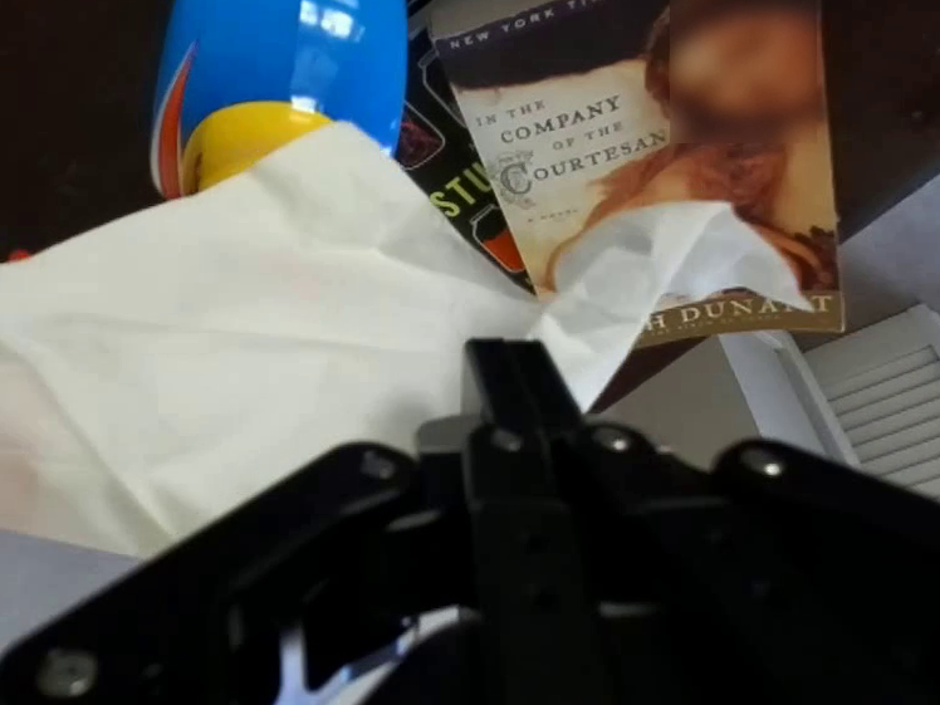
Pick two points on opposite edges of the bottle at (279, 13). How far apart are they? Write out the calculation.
Real size ~ 6.7 cm
Edges: (171, 13), (405, 13)
Apparent size = 405 - 171 = 234 px
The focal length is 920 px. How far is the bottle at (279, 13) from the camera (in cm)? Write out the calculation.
Distance = focal length * real size / apparent size = 920 * 6.7 / 234 = 26.3 cm
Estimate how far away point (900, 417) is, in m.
1.560
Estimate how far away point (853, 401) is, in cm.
160.6
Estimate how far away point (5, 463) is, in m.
0.176
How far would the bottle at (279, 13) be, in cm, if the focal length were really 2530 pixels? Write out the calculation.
Distance = focal length * real size / apparent size = 2530 * 6.7 / 234 = 72.4 cm
